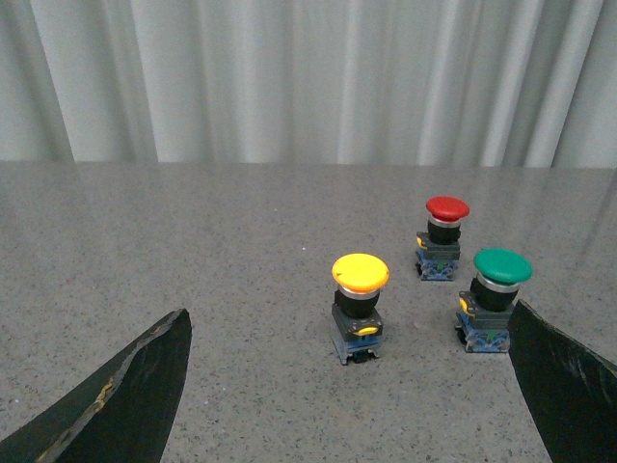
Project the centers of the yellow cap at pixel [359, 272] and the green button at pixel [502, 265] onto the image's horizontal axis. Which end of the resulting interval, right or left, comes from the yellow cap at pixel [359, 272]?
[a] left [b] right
[a]
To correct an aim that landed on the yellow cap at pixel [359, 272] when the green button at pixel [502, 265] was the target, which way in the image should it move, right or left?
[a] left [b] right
[b]
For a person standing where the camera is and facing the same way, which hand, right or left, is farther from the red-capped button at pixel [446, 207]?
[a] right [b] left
[b]
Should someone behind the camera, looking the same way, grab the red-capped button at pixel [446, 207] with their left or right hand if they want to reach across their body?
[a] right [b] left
[b]
